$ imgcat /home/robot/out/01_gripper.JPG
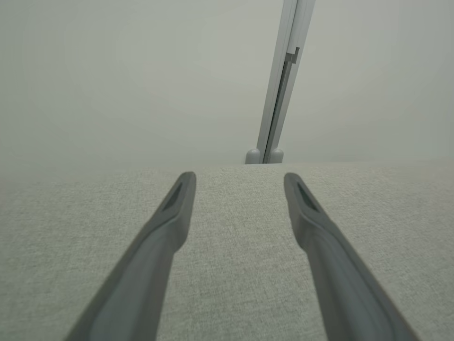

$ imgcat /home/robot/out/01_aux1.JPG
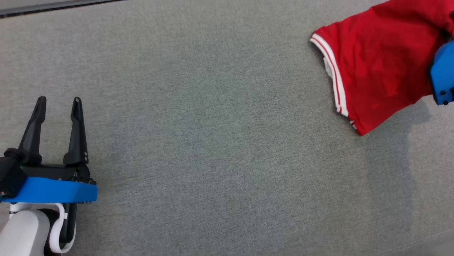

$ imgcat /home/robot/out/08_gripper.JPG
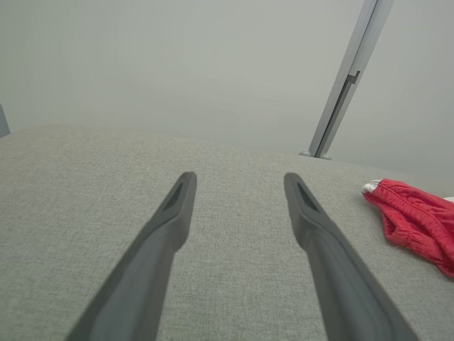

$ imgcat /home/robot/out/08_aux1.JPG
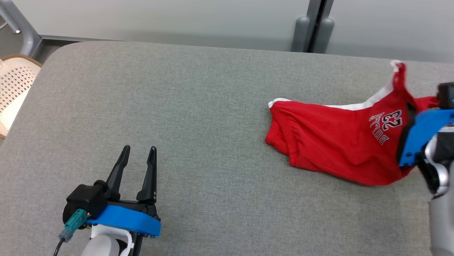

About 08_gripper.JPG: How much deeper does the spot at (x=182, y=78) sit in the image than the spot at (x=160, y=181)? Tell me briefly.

Around 34.8 cm, I think.

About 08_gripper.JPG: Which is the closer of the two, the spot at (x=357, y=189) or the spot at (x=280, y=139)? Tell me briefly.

Going with the spot at (x=357, y=189).

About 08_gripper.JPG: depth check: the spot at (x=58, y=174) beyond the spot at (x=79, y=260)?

yes

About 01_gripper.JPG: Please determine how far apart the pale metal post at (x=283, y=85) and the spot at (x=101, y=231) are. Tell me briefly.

Just about 50.5 cm.

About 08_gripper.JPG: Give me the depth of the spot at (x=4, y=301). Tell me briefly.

16.5 cm from the camera.

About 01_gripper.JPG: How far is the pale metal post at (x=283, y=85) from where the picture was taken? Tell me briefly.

Close to 55.8 cm.

